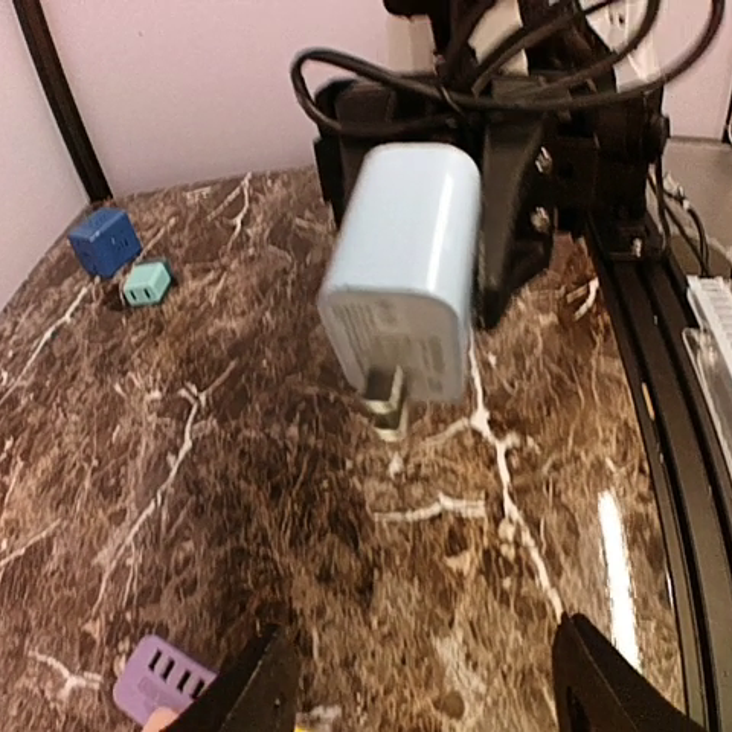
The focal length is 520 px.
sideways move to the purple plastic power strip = Left: 0.138m.
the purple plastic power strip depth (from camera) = 0.223m.
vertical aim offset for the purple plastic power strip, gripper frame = Down: 0.155m.
